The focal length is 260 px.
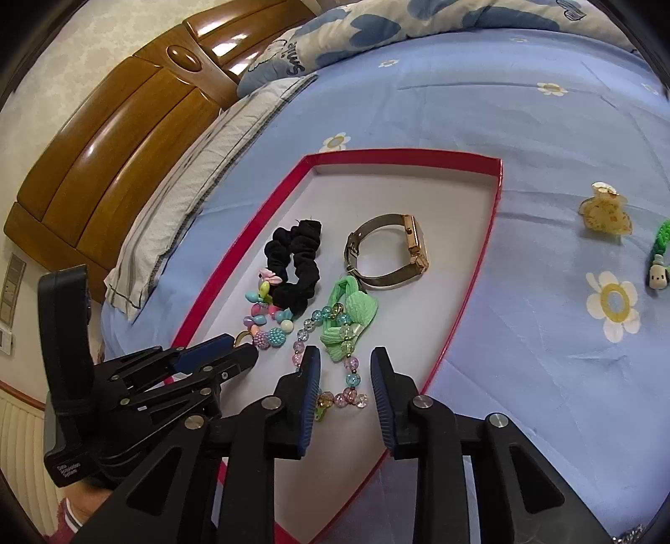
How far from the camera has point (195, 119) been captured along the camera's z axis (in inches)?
26.36

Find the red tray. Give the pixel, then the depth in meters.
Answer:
[447, 251], 0.161 meters

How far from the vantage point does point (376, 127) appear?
274 mm

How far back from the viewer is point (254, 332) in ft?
0.642

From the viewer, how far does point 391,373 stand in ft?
0.319

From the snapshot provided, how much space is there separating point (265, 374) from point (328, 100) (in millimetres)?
477

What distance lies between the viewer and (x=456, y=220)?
6.64 inches

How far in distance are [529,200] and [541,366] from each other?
4.74 inches

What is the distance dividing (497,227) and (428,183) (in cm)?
7.3

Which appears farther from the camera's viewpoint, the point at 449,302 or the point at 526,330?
the point at 449,302

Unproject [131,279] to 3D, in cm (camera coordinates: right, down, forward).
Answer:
(-41.7, -1.5, 39.0)

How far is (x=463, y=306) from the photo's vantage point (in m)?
0.115

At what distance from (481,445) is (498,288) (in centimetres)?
10.0

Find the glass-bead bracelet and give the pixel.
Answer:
(334,353)

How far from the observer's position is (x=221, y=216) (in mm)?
360

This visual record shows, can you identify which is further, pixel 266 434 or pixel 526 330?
pixel 526 330

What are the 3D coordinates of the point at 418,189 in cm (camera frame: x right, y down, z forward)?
(6.5, -8.2, 19.9)

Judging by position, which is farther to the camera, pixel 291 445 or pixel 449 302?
pixel 449 302

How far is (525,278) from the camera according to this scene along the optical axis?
127mm
